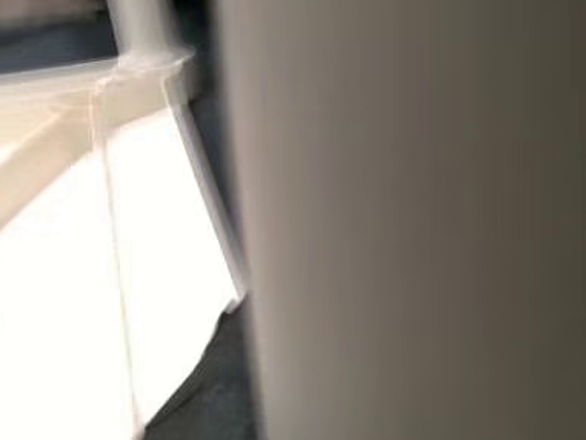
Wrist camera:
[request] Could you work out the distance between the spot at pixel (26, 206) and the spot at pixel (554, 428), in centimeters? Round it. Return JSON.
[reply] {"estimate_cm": 32}
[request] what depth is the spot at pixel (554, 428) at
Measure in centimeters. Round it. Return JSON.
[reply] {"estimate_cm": 5}
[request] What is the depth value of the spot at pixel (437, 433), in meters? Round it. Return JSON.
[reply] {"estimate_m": 0.06}
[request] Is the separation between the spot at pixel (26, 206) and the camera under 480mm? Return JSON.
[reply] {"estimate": true}
